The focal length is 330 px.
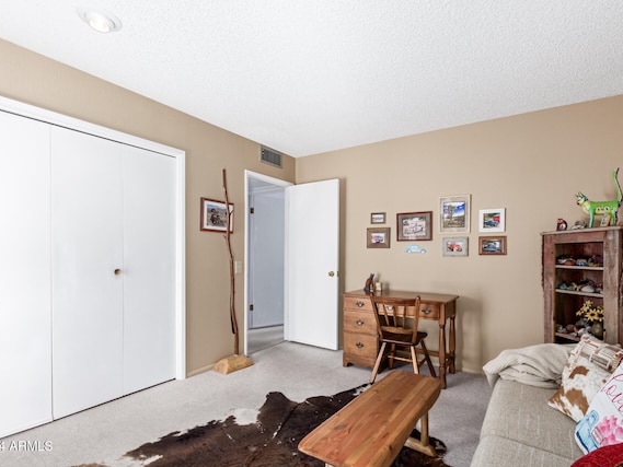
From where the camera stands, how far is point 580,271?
106 inches

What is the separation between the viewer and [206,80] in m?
2.59

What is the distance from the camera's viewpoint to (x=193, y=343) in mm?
3261

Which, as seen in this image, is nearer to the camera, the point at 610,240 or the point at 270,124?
the point at 610,240

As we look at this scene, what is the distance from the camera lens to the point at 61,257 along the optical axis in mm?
2441

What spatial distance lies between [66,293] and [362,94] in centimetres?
278

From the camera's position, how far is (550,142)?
9.52 ft

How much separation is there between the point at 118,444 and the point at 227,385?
0.99m

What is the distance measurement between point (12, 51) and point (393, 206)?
3445mm

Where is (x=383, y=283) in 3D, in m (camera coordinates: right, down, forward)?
(0.86, 0.60, 3.83)

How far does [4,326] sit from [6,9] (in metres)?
1.91

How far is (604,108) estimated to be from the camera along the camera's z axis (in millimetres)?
2676

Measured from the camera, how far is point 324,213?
13.6 feet

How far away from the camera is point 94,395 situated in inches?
102

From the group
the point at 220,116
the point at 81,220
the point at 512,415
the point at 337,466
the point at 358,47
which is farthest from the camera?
the point at 220,116

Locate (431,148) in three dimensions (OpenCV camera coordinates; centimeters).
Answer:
(134, -95, 355)

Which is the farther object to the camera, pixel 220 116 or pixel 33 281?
pixel 220 116

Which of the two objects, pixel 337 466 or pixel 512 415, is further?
pixel 512 415

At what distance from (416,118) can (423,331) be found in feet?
7.12

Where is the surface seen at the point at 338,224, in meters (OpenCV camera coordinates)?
(0.35, -0.11, 4.05)

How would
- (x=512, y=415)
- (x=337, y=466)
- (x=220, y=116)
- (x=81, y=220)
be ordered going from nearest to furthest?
(x=337, y=466) → (x=512, y=415) → (x=81, y=220) → (x=220, y=116)

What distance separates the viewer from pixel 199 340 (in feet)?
10.9

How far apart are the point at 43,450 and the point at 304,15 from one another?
9.90 ft
